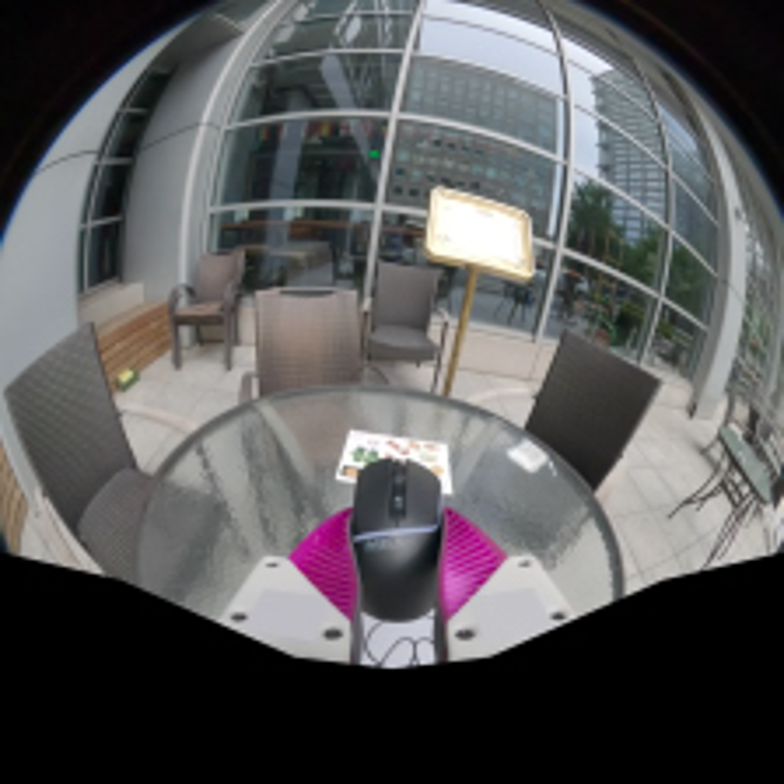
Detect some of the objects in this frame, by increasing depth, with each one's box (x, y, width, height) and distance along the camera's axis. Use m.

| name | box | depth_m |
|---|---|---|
| printed paper sheet | [336, 430, 116, 64] | 0.600 |
| gold sign stand | [424, 189, 112, 207] | 0.989 |
| brown wicker chair | [525, 332, 137, 158] | 1.046 |
| brown wicker chair | [238, 287, 126, 115] | 1.323 |
| green tree | [567, 182, 53, 74] | 2.296 |
| brown wicker chair | [168, 248, 77, 123] | 2.435 |
| brown wicker chair | [364, 262, 84, 130] | 2.482 |

